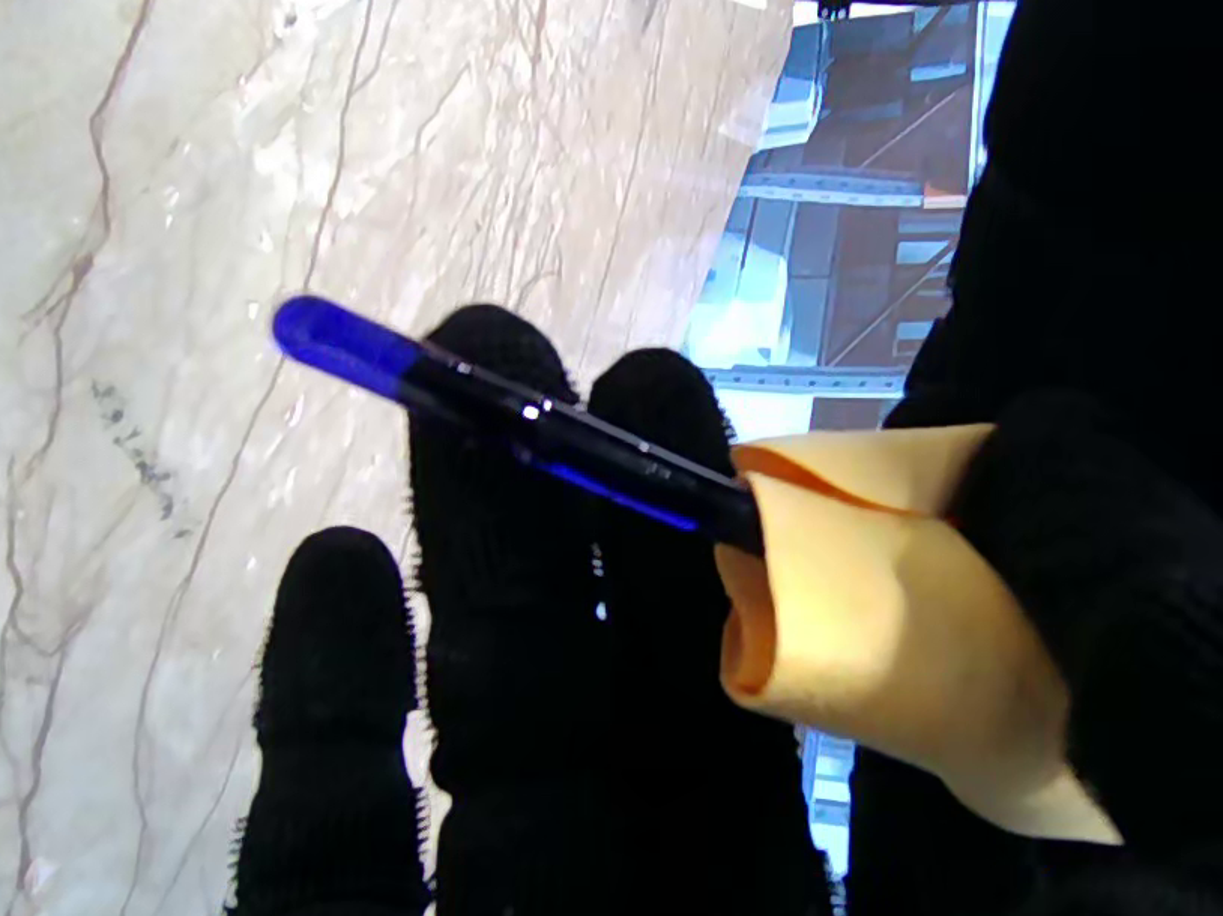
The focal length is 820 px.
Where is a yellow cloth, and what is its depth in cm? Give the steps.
Location: (884, 650)
Endpoints: (740, 703), (1022, 614)
Span in pixels = sqrt((1022 - 740)**2 + (703 - 614)**2) = 296 px
Actual span ~ 2.9 cm
Depth = focal length * actual span / span in pixels = 820 * 2.9 / 296 = 8.0 cm
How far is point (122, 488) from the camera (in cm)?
18.2
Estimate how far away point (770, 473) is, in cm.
8.7
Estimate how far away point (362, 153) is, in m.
0.241
